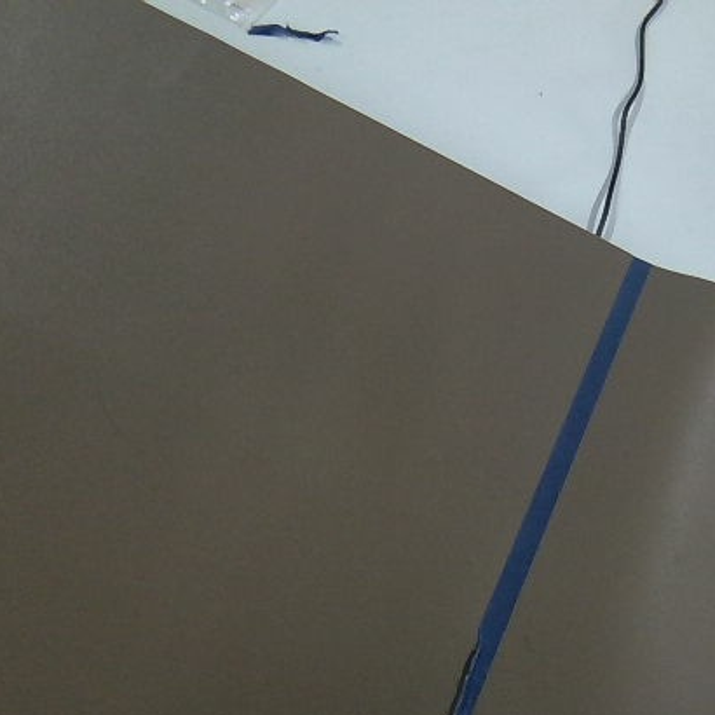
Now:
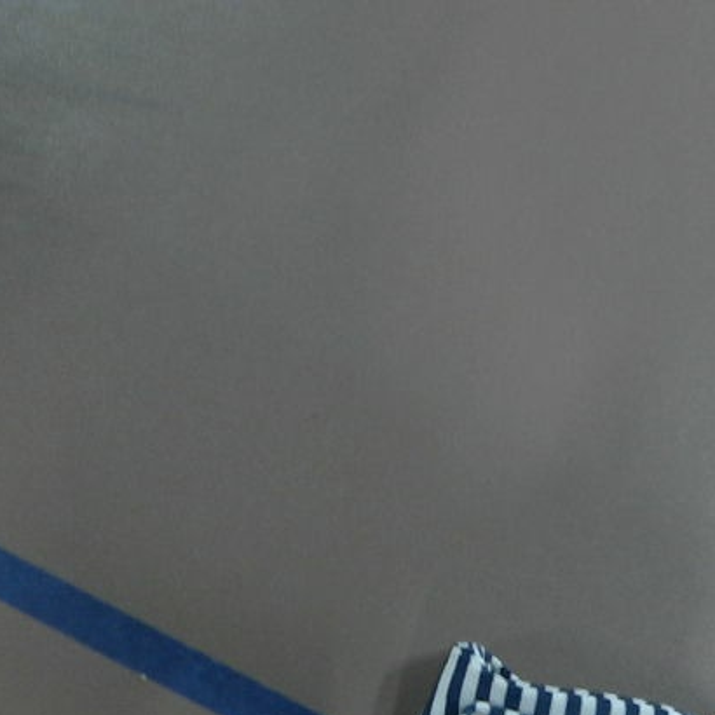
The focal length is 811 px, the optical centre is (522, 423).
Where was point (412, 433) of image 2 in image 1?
out of view
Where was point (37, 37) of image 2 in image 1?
out of view
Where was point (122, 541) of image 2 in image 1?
out of view
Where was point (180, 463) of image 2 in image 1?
out of view
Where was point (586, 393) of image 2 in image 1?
out of view
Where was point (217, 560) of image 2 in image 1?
out of view
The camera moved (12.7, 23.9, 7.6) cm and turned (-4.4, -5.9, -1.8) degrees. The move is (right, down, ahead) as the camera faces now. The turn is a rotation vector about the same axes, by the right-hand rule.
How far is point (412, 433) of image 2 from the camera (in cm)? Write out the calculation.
In image 1: out of view, so can't triangulate
Depth by eye ≈ 20.8 cm
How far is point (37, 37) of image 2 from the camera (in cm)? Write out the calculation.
In image 1: out of view, so can't triangulate
Depth by eye ≈ 22.3 cm
